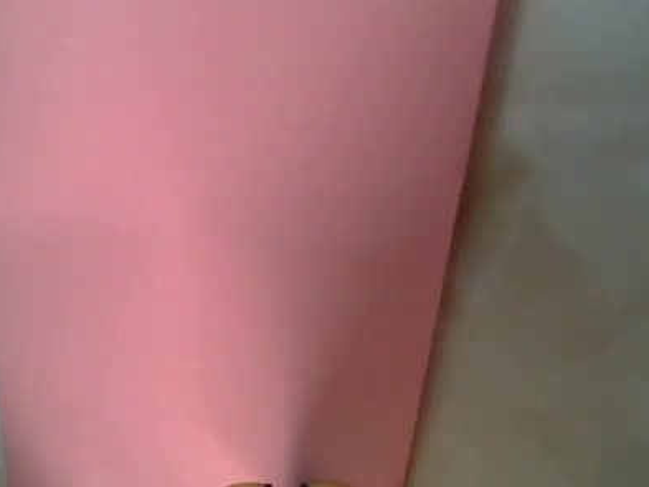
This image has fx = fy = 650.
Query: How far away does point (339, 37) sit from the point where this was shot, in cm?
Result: about 7.1 cm
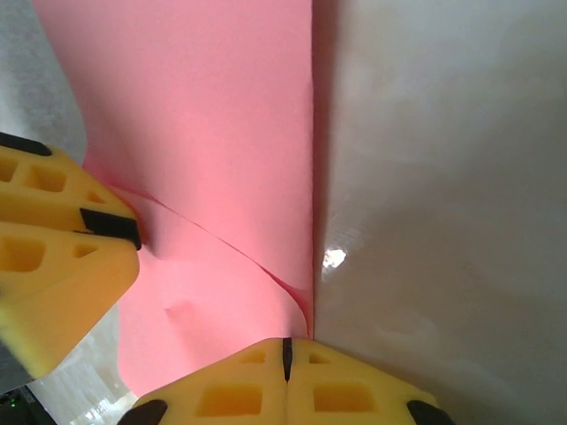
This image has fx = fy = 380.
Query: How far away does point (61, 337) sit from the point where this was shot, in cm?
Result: about 10.0 cm
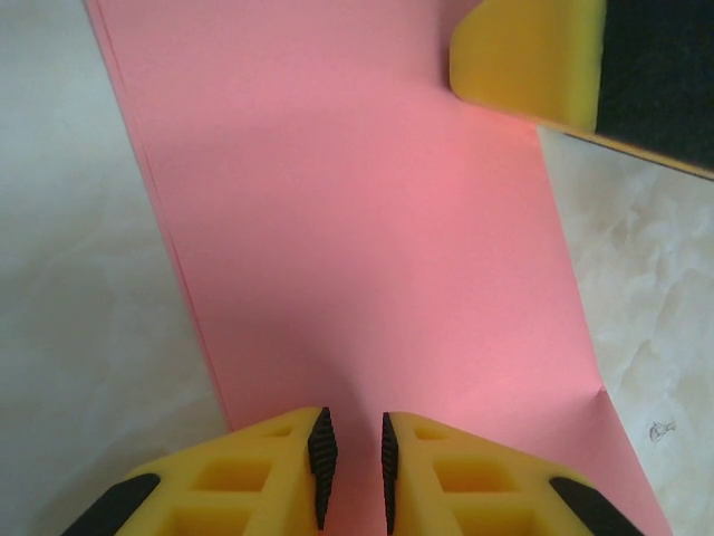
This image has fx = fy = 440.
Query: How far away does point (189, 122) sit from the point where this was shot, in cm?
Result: about 8.2 cm
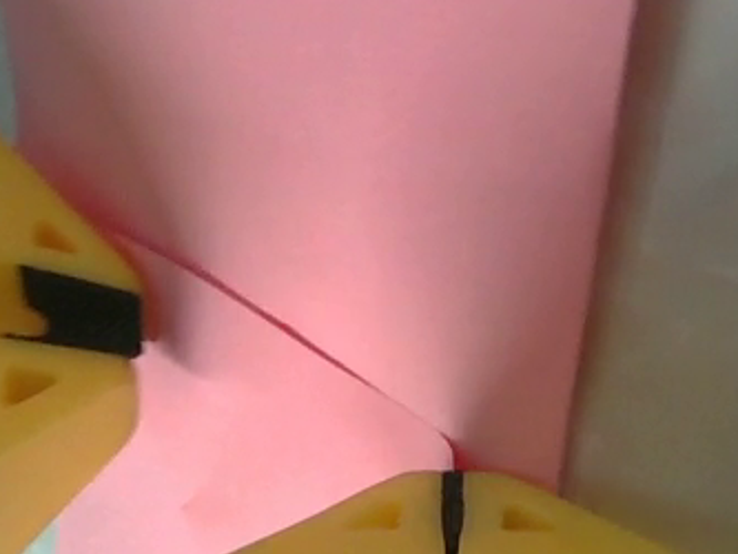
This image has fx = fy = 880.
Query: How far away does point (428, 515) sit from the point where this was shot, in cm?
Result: about 8.2 cm
